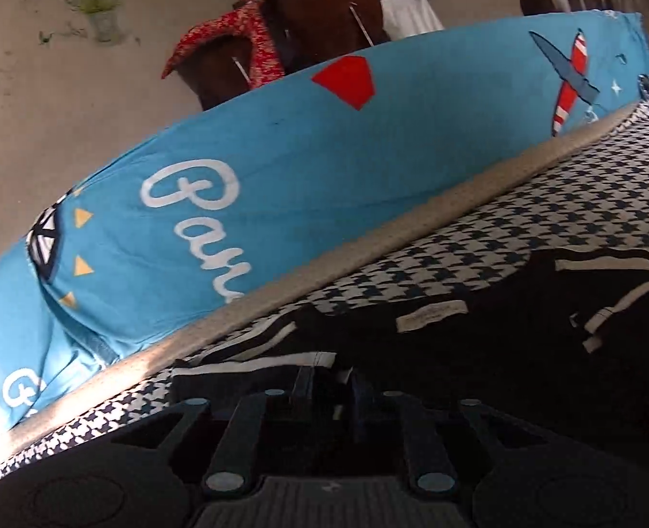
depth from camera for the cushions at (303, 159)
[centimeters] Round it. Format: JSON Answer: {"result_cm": 30}
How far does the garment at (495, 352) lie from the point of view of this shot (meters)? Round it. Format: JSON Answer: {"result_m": 0.17}
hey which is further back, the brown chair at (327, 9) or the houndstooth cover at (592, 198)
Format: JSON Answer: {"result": "brown chair"}
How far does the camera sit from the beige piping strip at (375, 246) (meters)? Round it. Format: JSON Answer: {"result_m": 0.30}
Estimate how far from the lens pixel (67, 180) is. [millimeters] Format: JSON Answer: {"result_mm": 881}
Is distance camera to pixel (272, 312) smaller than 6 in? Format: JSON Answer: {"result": false}
